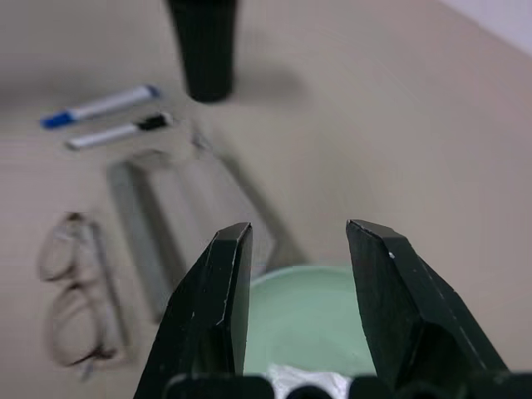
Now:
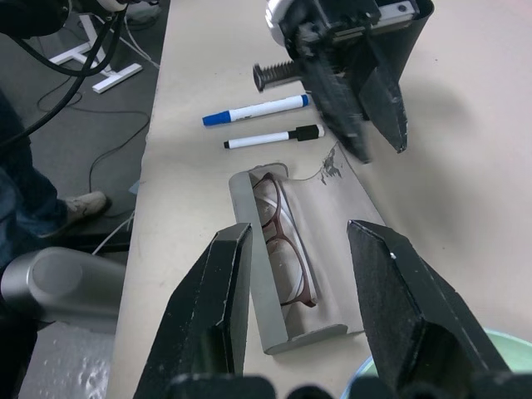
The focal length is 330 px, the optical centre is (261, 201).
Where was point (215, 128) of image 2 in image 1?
[56, 129]
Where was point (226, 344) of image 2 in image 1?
on the gripper
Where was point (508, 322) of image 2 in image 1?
hidden
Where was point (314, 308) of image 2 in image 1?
hidden
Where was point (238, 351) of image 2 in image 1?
on the gripper
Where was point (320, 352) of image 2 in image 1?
hidden
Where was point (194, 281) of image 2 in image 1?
on the gripper
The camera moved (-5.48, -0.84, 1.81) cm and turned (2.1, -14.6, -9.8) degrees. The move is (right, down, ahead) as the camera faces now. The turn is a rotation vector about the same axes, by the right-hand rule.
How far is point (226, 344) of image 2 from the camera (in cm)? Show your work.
Same point in image 1: it moves with the camera, so can't triangulate
Depth by eye: about 6.2 cm
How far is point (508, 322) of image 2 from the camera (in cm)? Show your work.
Same point in image 1: hidden, so can't triangulate
Depth by eye: about 22.9 cm
